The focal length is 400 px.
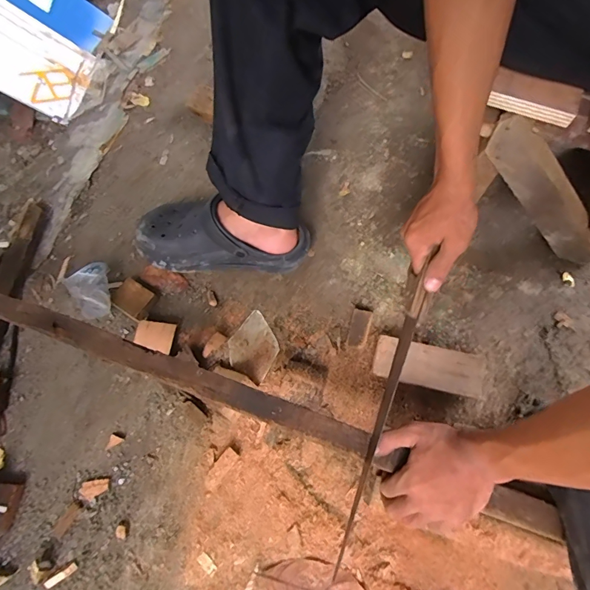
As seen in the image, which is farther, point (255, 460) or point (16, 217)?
point (16, 217)

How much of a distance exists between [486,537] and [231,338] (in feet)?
1.373

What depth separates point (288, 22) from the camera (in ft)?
1.382

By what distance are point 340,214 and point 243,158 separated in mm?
233

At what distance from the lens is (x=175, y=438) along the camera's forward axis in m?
0.576

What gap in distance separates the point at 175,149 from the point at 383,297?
0.485 meters

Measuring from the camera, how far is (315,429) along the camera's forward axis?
0.466 meters

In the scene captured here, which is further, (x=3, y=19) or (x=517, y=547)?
(x=3, y=19)

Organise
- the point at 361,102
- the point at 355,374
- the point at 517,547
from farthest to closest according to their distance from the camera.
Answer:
the point at 361,102
the point at 355,374
the point at 517,547

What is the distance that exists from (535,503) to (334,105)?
0.726 meters

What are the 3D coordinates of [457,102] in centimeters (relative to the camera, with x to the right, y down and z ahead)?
(15.4, -18.2, 37.7)

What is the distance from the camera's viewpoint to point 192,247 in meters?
0.608

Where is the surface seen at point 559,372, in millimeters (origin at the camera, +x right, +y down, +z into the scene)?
(389, 115, 586)

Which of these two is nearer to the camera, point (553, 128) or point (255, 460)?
point (553, 128)

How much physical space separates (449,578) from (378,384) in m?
0.251

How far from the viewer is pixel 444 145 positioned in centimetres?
40.5

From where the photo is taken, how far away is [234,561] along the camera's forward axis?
1.686 ft

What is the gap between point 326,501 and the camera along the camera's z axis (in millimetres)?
539

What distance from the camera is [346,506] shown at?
1.753 ft

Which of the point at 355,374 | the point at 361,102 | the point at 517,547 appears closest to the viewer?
the point at 517,547

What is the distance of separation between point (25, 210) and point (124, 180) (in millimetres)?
177

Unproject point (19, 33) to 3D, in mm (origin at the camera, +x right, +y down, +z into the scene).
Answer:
(-536, -508, 774)

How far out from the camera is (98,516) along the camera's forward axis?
1.784 ft
